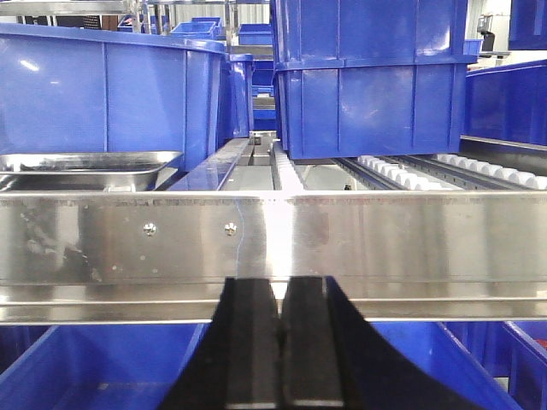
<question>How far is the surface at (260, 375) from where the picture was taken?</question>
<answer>7.7 centimeters</answer>
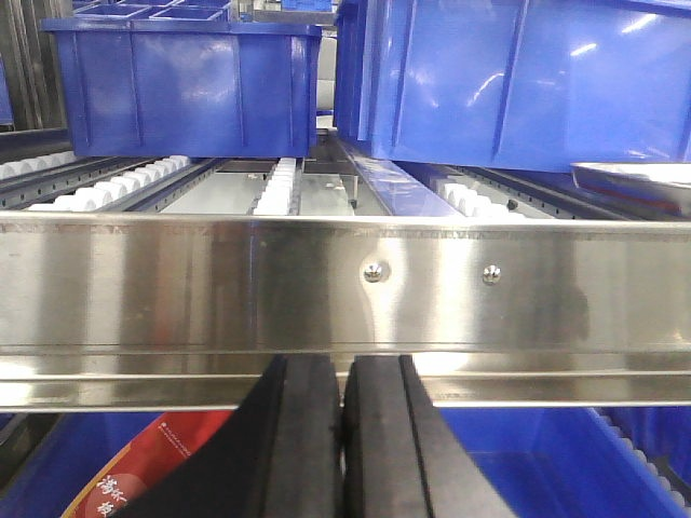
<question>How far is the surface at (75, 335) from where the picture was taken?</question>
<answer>24.8 centimeters</answer>
